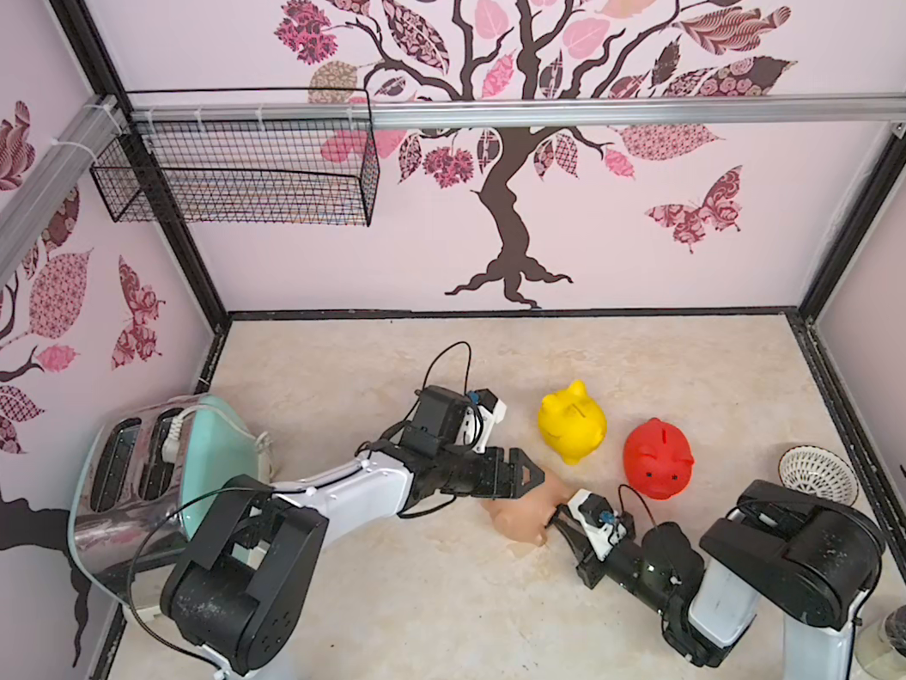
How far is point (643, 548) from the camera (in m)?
0.731
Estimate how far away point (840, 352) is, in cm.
121.0
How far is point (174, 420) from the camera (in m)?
0.838
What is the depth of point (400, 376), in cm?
113.9
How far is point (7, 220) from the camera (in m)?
0.711
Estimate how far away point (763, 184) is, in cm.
109.7
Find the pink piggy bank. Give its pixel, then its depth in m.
(525, 517), 0.863 m
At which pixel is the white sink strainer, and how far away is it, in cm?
(819, 472), 97.9 cm
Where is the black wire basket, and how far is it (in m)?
(144, 174), 0.989 m
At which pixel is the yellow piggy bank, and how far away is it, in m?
(573, 424), 0.976 m
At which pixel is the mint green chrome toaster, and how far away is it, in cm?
(147, 473), 79.8 cm
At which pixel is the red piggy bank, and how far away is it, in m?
(657, 458), 0.917 m
